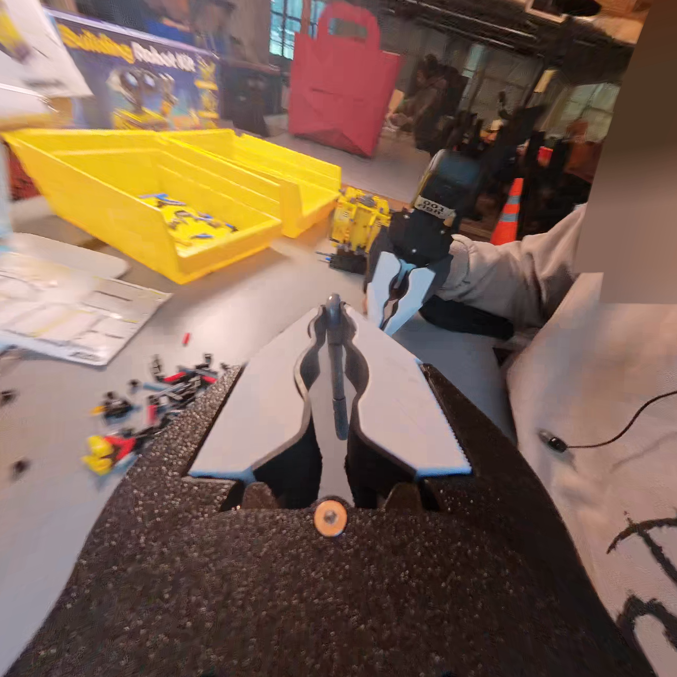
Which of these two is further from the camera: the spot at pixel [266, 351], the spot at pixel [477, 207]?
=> I'd go with the spot at pixel [477, 207].
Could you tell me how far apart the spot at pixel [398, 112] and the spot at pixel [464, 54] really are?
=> Roughly 2.93 metres.
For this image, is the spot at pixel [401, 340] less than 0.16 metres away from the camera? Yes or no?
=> no
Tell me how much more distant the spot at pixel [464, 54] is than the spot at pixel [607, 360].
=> The spot at pixel [464, 54] is 4.04 metres farther back.
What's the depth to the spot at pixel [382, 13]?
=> It's roughly 4.25 metres from the lens.
